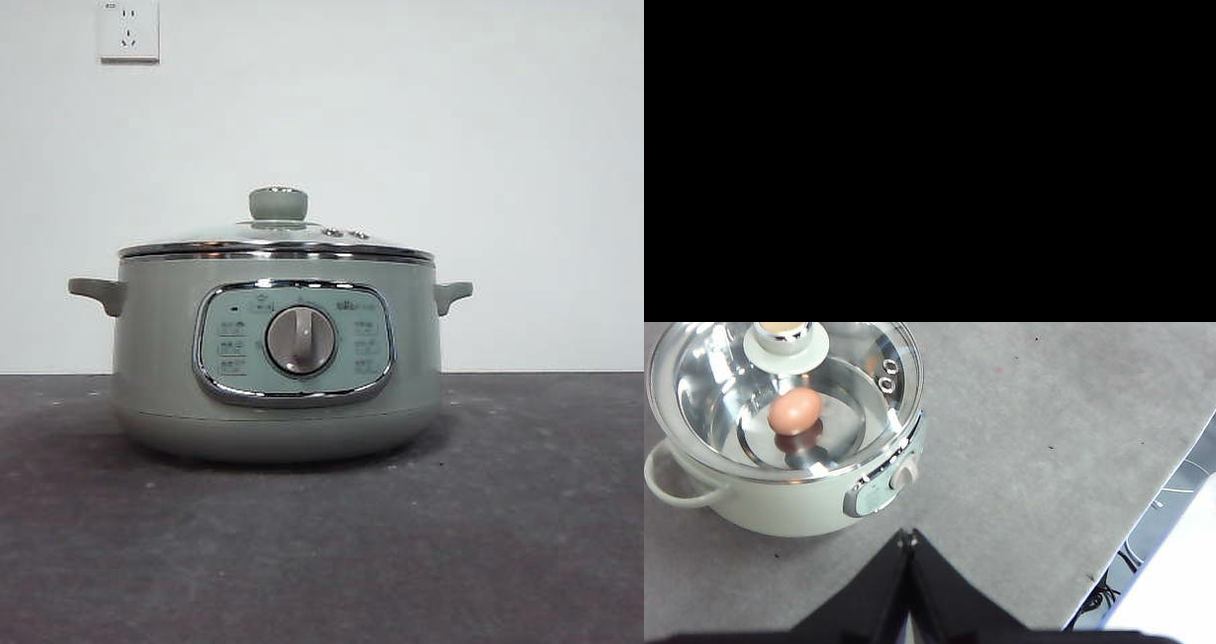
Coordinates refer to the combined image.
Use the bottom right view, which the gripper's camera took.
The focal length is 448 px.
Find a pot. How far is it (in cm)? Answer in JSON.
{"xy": [797, 507], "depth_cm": 38.7}
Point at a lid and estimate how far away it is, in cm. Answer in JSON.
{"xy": [712, 384], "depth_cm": 44.0}
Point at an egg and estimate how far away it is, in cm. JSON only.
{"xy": [795, 412], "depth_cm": 45.6}
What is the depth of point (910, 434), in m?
0.403
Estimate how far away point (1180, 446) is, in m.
0.579
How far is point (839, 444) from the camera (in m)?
0.513
